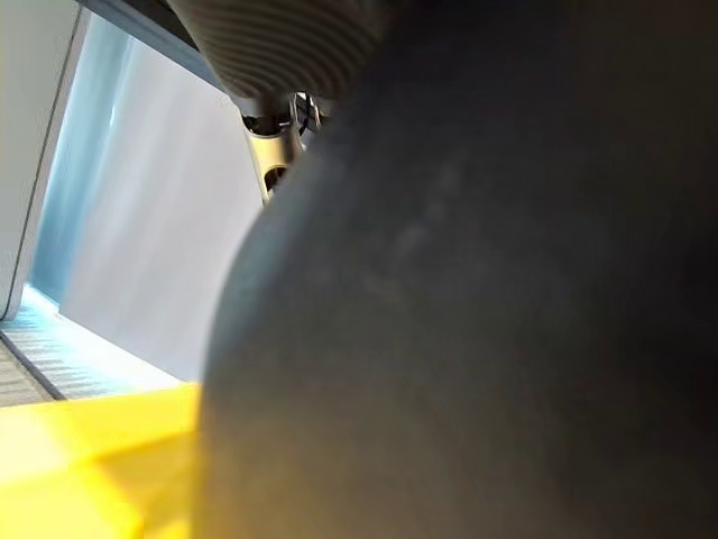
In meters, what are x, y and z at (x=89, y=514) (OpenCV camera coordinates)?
(-0.067, 0.055, 0.085)

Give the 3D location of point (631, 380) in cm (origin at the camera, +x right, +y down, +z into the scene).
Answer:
(3.1, 1.0, 4.1)

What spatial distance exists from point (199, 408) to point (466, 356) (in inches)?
2.21

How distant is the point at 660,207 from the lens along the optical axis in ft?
0.136

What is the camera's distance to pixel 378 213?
0.054 meters

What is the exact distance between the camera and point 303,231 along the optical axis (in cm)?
5.9

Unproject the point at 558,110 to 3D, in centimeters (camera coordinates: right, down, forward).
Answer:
(2.5, -2.3, 4.6)

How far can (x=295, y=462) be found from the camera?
0.177 feet

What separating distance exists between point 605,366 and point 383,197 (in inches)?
1.44

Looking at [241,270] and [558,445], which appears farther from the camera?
[241,270]

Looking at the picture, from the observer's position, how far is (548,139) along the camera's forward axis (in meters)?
0.046

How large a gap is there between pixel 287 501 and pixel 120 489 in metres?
0.069

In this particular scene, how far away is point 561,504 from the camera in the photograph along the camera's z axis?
42mm

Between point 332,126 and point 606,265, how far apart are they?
46 mm

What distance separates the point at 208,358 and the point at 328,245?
36 millimetres

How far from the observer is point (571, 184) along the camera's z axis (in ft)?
0.145

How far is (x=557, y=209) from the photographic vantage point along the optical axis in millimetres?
45

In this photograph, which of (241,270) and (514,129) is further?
(241,270)

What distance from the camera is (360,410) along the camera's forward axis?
0.050 metres

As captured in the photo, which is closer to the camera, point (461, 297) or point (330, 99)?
point (461, 297)

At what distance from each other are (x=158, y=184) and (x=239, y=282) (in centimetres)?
124.8
